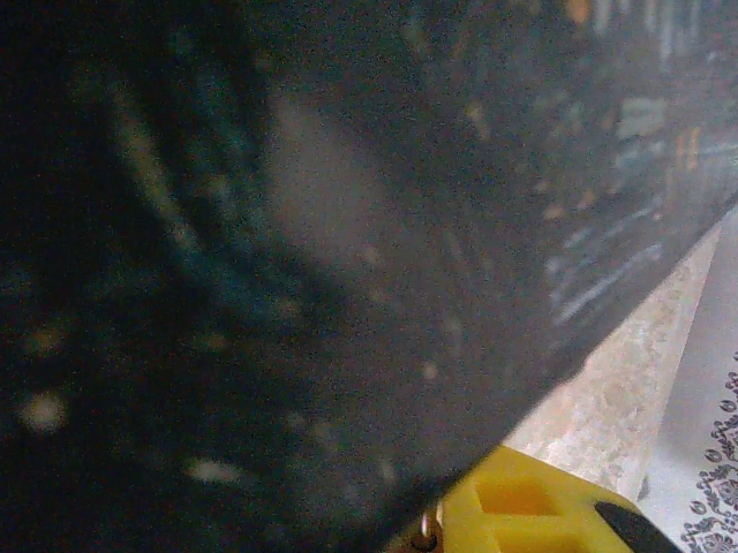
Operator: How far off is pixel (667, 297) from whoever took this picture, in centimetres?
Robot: The depth is 40.1 centimetres.
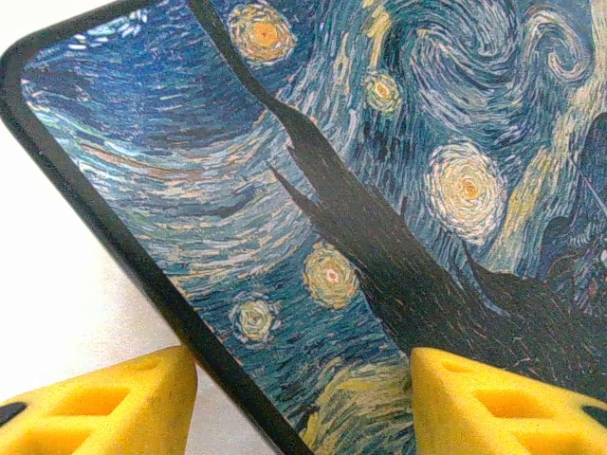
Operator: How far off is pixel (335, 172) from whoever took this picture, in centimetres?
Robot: The depth is 9.6 centimetres.
